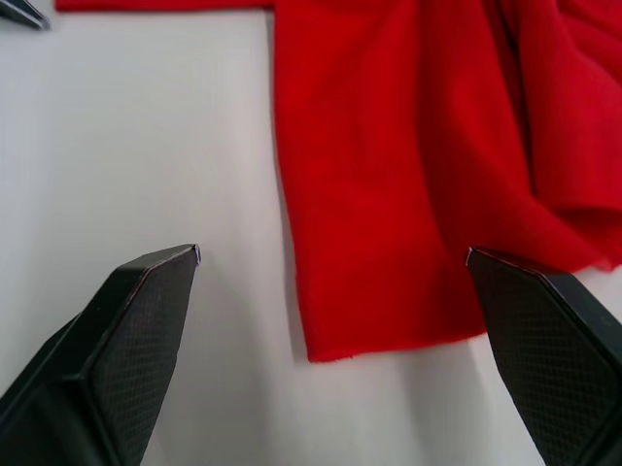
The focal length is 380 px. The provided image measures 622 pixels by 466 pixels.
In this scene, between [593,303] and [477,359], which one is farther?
[477,359]

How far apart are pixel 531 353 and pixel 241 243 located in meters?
0.07

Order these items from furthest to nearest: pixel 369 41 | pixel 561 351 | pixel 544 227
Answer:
pixel 369 41 → pixel 544 227 → pixel 561 351

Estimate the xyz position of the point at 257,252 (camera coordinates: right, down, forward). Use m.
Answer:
(-0.015, 0.006, 0.109)

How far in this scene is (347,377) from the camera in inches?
3.82

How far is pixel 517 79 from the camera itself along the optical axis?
13.0 centimetres

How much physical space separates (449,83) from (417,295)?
0.226 feet

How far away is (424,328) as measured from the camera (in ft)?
0.33

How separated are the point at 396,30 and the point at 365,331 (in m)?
0.11

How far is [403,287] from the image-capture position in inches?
4.10

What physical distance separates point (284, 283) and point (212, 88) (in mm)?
75

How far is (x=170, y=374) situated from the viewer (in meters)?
0.08

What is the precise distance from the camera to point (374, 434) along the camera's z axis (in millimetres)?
92

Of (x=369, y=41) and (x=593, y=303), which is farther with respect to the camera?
(x=369, y=41)

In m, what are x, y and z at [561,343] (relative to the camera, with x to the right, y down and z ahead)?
(0.042, 0.019, 0.063)

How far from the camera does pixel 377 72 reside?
0.13 metres

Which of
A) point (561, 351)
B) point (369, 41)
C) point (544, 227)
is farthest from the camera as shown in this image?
point (369, 41)

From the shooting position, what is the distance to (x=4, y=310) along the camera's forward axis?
0.10m

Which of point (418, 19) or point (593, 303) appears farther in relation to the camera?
point (418, 19)

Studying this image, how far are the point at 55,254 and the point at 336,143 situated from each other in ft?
0.29

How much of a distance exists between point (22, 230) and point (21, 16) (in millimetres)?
76

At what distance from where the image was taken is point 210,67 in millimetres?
134

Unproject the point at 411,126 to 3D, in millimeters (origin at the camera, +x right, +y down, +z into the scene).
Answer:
(34, -35, 128)
